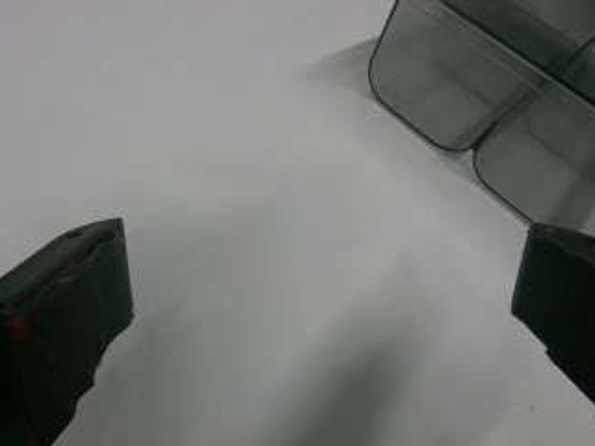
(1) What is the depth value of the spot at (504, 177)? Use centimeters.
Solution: approx. 17.0 cm
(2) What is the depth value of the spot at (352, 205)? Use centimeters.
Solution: approx. 15.1 cm
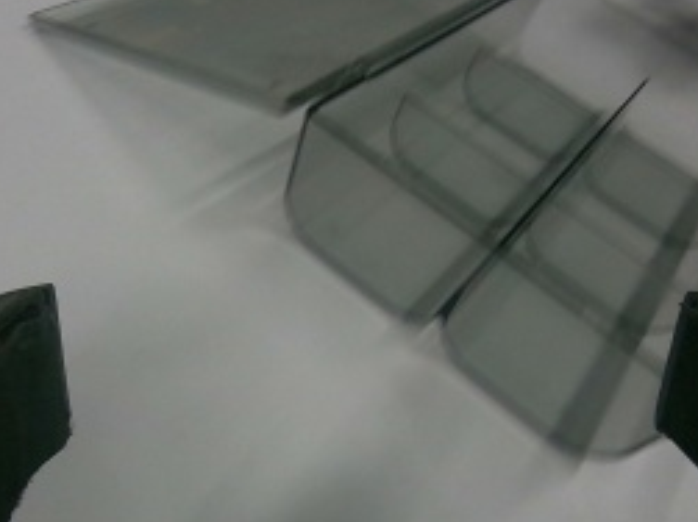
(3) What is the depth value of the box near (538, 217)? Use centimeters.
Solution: approx. 23.6 cm
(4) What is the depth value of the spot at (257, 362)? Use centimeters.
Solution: approx. 16.3 cm
